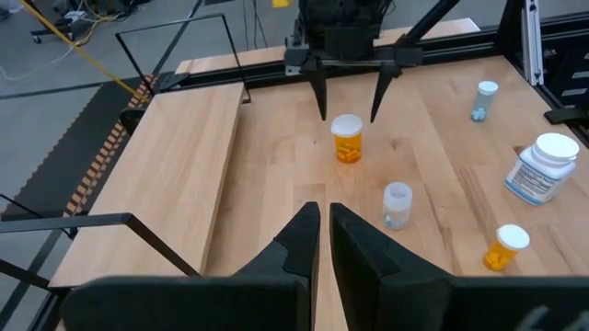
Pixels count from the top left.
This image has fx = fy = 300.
which is deeper point x=398, y=125 or point x=335, y=74 Point x=335, y=74.
Give an estimate of the distance between point x=109, y=38 and point x=398, y=125. I need it in inches. 167.7 inches.
the depth at point x=109, y=38? I need it in inches. 142.4 inches.
Kindly provide the distance between point x=335, y=74 and point x=51, y=176. I need it in inches. 84.5 inches.
Is point x=51, y=176 farther from the camera than point x=380, y=251? Yes.
Taking 8.9 inches as the threshold, is point x=534, y=100 beyond it from the camera? Yes.
